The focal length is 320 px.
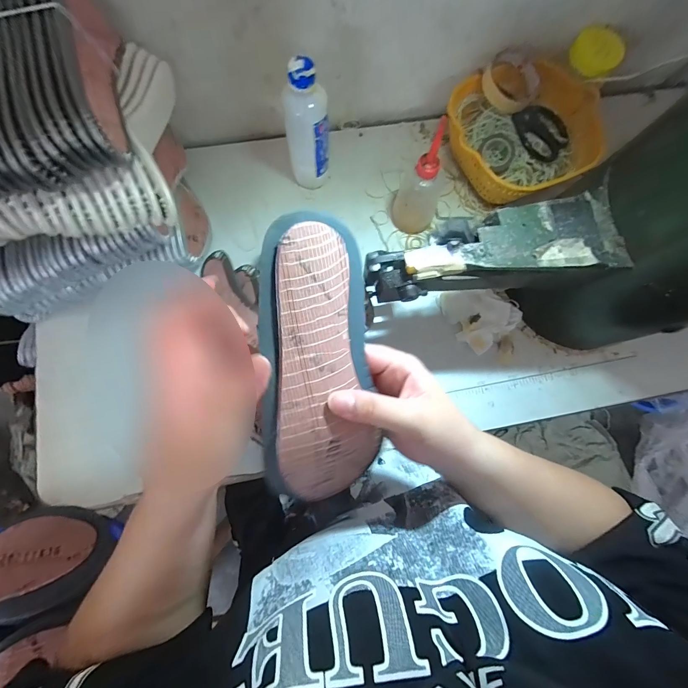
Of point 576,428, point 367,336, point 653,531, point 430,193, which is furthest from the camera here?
point 576,428

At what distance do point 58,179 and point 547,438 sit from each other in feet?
4.718

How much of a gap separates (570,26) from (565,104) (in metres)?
0.092

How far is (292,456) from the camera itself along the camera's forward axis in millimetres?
227

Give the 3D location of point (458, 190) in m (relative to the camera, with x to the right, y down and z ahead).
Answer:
(0.188, -0.252, 0.532)

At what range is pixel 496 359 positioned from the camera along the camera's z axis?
1.589 feet

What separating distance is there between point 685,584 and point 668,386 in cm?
36.8

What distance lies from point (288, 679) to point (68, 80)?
415mm

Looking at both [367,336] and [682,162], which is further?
[367,336]

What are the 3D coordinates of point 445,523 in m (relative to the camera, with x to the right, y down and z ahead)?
(0.081, 0.142, 0.258)

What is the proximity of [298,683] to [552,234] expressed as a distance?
39.8 centimetres

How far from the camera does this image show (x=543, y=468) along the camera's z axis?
0.292 meters

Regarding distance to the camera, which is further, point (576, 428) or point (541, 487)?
point (576, 428)

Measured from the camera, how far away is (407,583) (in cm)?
21.5

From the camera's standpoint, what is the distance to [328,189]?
527mm

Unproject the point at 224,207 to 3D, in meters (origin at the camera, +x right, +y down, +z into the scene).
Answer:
(-0.182, -0.208, 0.494)

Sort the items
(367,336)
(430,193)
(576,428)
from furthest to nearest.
(576,428)
(367,336)
(430,193)

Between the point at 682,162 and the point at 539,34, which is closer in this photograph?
the point at 682,162

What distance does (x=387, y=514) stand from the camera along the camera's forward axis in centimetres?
28.0

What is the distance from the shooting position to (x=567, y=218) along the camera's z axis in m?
0.329

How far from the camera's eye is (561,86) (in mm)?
497

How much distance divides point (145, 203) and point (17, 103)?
0.317 ft

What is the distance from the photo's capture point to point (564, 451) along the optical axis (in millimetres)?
1177
